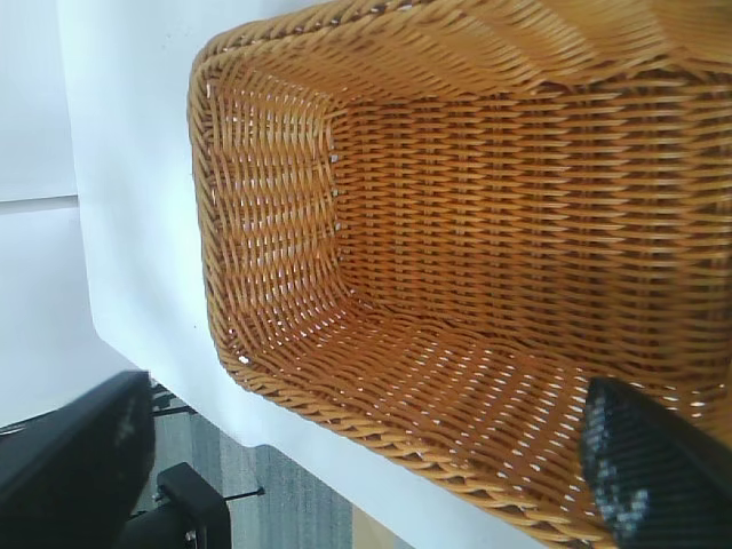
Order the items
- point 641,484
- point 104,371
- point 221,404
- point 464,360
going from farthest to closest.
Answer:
1. point 104,371
2. point 221,404
3. point 464,360
4. point 641,484

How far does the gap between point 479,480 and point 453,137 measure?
165mm

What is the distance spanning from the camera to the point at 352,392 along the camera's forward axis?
287 millimetres

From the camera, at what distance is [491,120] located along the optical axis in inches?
11.00

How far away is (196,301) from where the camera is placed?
53.5 cm

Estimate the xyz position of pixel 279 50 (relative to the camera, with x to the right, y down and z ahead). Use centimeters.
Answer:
(-4.1, -9.5, 26.6)

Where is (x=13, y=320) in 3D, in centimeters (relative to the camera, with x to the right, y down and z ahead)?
(-46.2, 7.7, 76.7)

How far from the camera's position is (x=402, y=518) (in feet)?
1.244

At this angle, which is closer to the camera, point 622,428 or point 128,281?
point 622,428

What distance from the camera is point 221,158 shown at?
1.078 ft

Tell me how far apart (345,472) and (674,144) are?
0.301 meters

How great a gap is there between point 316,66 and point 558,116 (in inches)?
4.53

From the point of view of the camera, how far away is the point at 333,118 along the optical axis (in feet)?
1.156

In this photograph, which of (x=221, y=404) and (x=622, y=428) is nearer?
(x=622, y=428)

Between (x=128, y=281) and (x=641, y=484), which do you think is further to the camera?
(x=128, y=281)

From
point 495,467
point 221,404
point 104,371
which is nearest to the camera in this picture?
point 495,467

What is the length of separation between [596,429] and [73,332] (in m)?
0.822

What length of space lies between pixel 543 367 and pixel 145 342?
47.9 centimetres

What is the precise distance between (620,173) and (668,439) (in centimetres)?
17.1

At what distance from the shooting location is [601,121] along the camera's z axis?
0.795 feet

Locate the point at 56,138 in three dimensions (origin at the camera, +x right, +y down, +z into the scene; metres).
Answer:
(-0.387, -0.152, 0.731)

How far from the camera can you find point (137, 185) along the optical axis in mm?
578

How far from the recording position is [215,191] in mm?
330
